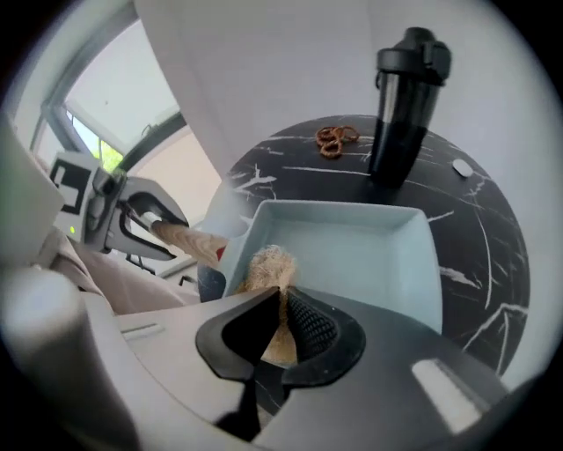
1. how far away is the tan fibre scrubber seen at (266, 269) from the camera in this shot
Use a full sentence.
The estimated depth of the tan fibre scrubber seen at (266, 269) from the camera is 12.4 cm.
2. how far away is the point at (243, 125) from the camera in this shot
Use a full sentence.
The estimated depth of the point at (243, 125) from the camera is 53.1 cm.
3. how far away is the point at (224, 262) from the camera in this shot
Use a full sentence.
The estimated depth of the point at (224, 262) from the camera is 13.2 cm.
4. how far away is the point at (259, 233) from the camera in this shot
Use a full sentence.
The estimated depth of the point at (259, 233) from the camera is 16.4 cm.
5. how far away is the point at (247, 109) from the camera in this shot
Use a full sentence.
The estimated depth of the point at (247, 109) from the camera is 49.1 cm.
